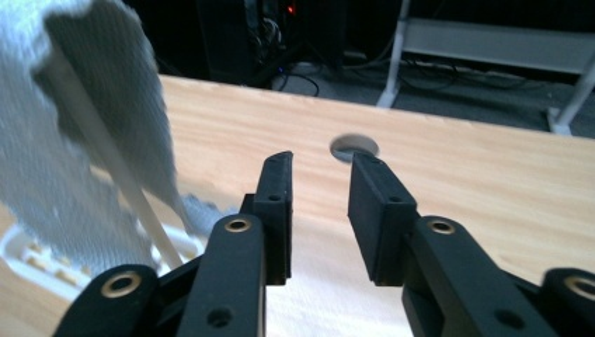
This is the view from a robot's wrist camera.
Checking the spot at pixel (243, 228) against the spot at pixel (505, 21), the one with less depth is the spot at pixel (243, 228).
The range from the camera to the spot at pixel (333, 32) is 144 cm.
Looking through the camera, the spot at pixel (20, 264) is about 22 cm away.
